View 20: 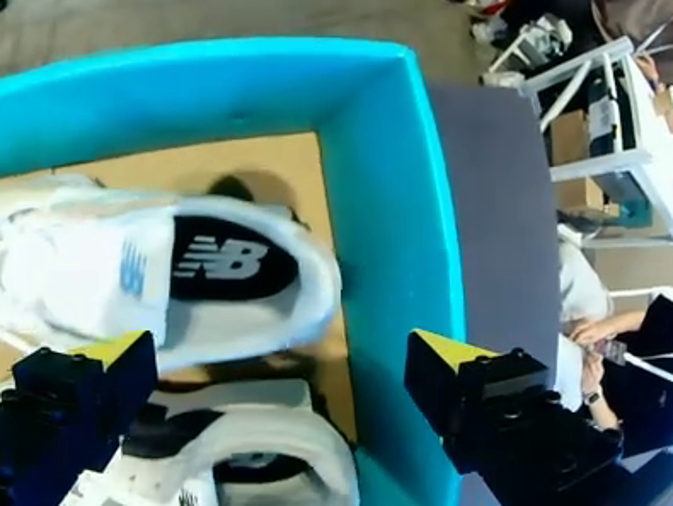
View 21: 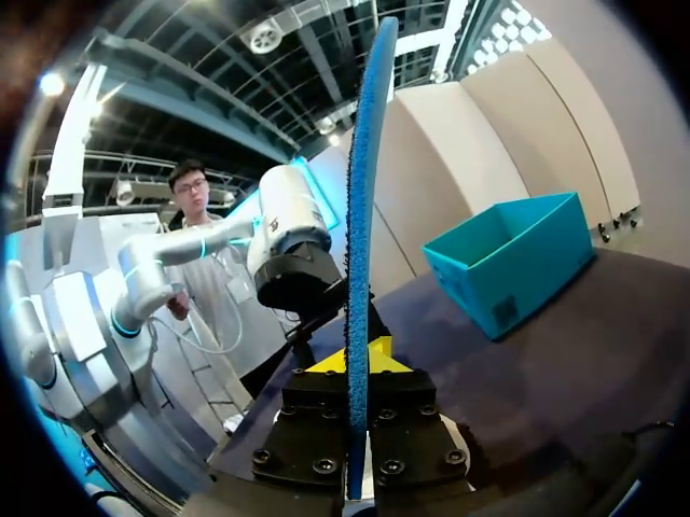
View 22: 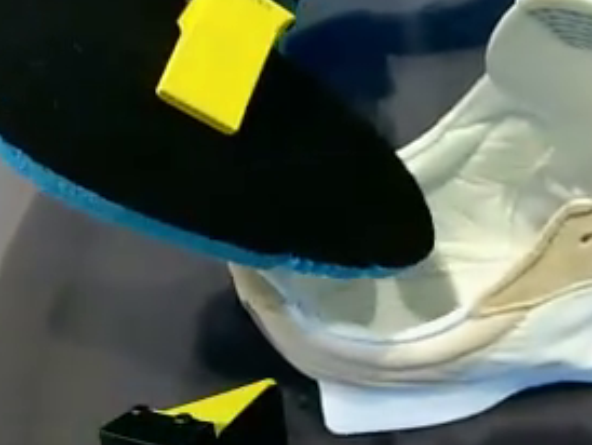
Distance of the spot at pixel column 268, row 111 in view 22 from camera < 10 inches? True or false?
true
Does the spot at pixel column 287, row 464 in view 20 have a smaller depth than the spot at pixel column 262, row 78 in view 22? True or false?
false
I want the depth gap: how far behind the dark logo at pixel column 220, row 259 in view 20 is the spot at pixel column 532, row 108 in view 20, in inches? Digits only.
7.1
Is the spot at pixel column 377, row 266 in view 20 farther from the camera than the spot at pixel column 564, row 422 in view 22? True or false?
true
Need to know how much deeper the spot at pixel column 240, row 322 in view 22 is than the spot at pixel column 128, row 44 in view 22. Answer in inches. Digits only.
6.8
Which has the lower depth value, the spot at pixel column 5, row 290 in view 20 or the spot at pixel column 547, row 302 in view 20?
spot at pixel column 5, row 290 in view 20
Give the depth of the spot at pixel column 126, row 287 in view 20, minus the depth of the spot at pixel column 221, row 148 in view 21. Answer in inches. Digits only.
-178.1
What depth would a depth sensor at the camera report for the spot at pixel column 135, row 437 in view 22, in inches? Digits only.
2.9
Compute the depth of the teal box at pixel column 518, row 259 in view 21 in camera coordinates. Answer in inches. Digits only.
11.4
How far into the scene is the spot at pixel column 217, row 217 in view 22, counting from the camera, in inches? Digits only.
3.5
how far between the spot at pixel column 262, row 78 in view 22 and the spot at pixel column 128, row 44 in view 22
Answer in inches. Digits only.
1.5
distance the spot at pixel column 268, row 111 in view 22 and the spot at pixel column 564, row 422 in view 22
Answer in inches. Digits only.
6.8
